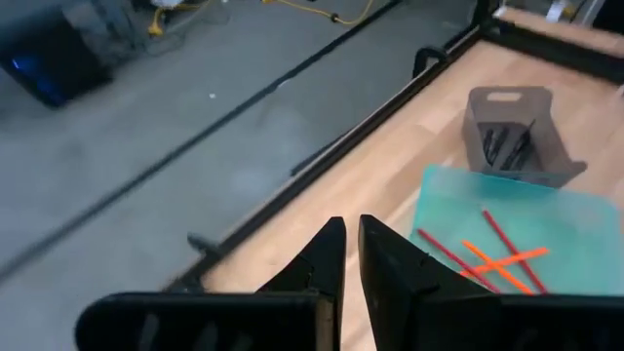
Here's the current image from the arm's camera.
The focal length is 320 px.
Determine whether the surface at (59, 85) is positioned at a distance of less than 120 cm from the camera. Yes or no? no
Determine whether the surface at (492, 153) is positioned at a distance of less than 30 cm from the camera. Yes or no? no
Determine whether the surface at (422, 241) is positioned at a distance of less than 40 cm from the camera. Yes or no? no
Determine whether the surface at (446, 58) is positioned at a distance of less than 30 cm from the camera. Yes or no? no
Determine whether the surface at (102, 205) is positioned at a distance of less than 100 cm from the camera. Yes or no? no
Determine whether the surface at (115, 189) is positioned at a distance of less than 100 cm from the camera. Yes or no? no
